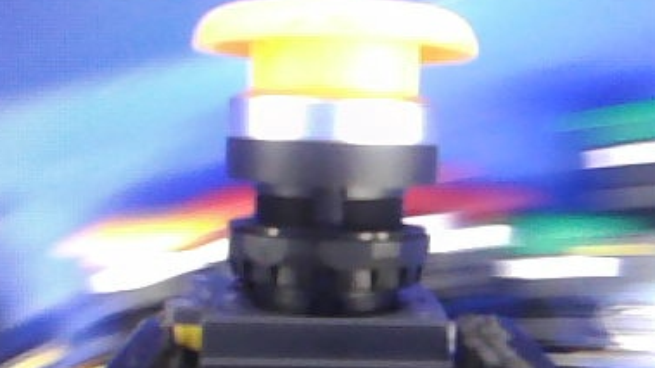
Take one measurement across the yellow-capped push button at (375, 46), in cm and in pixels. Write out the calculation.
Real size ≈ 3.6 cm
Edges: (196, 46), (476, 46)
Size in the image = 476 - 196 = 280 px
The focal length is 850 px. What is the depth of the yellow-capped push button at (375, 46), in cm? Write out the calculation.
Depth = focal length × real size / size in the image = 850 × 3.6 / 280 = 10.9 cm
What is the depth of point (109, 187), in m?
0.261
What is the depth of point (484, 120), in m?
0.276
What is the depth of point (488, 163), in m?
0.273
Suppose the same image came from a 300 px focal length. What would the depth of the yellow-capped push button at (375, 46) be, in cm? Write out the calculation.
Depth = focal length × real size / size in the image = 300 × 3.6 / 280 = 3.9 cm
